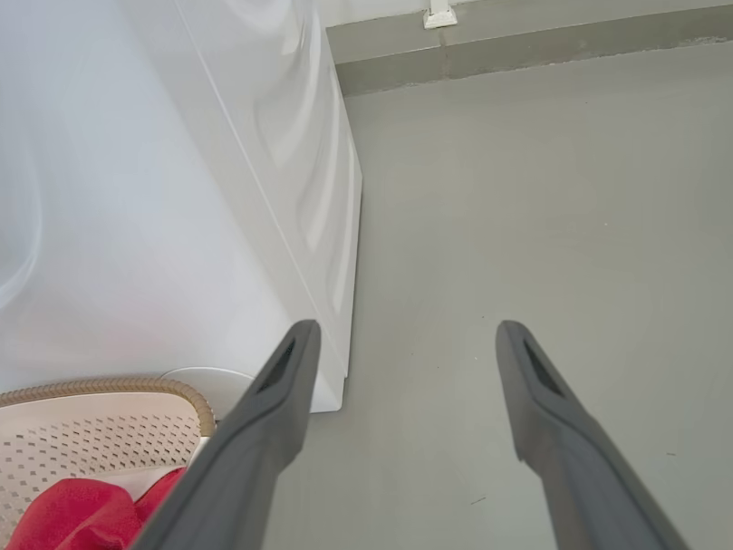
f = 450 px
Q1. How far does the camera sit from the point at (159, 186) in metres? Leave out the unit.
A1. 0.265

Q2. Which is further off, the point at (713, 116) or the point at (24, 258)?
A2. point at (713, 116)

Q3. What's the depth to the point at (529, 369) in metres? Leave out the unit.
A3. 0.089

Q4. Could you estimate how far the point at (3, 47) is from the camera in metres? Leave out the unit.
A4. 0.212

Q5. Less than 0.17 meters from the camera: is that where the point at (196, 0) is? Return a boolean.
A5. false

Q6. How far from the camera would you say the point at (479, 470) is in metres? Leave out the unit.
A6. 0.420

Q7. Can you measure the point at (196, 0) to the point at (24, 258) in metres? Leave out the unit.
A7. 0.216

